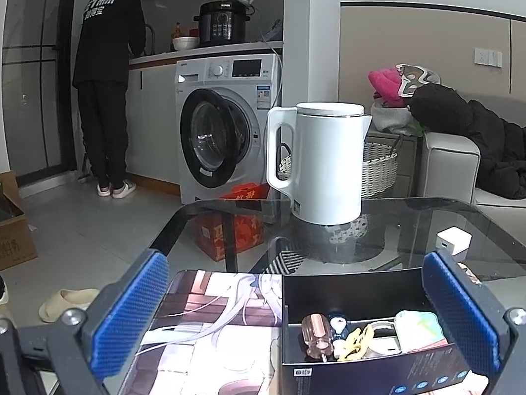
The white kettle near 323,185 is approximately 18.9 centimetres in width.
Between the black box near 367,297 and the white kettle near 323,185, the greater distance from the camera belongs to the white kettle.
